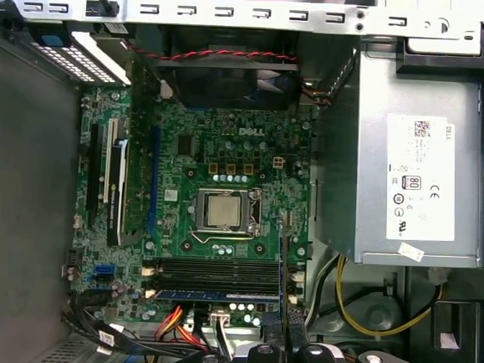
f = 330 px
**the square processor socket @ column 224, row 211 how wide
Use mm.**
~45 millimetres

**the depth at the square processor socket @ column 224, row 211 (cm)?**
~33.9 centimetres

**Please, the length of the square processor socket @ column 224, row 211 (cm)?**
~6.6 centimetres

